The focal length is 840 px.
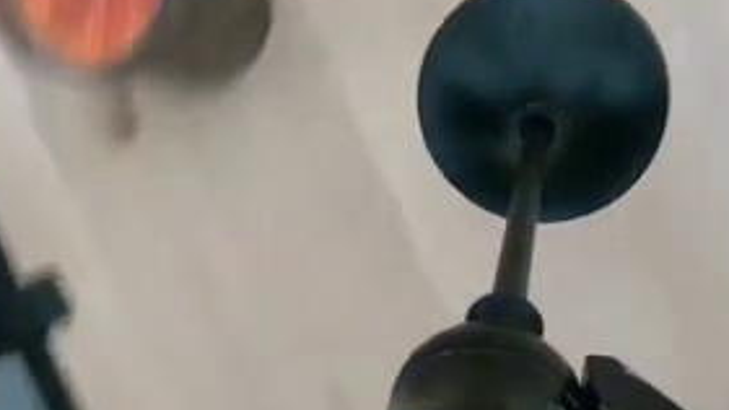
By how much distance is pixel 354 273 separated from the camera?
1.248 feet

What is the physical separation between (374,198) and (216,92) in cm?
8.8

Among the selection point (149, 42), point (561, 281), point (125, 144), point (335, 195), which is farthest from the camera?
point (125, 144)

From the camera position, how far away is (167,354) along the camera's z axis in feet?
1.35

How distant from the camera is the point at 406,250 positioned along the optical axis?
0.37 meters

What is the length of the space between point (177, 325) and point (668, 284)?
22.6 cm

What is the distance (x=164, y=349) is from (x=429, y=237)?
0.462ft

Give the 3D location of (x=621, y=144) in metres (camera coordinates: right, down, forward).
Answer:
(0.059, -0.014, 0.189)

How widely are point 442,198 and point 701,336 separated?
0.408ft

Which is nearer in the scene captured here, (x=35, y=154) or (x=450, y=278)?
(x=450, y=278)

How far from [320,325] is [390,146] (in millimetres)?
87

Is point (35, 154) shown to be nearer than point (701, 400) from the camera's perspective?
No

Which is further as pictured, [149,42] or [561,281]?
[561,281]

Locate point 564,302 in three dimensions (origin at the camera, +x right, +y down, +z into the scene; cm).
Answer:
(8.6, 4.2, 35.2)

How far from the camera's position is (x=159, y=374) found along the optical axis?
41.4 cm

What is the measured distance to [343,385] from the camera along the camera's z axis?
1.261 ft

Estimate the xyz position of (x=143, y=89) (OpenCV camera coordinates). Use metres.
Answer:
(-0.100, -0.053, 0.408)

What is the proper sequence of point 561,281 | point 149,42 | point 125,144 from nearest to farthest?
point 149,42, point 561,281, point 125,144

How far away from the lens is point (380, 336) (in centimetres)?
37.8

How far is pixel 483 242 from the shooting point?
0.36 metres

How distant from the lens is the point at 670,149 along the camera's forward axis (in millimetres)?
336

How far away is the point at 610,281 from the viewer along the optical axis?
345 millimetres

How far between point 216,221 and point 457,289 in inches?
4.60
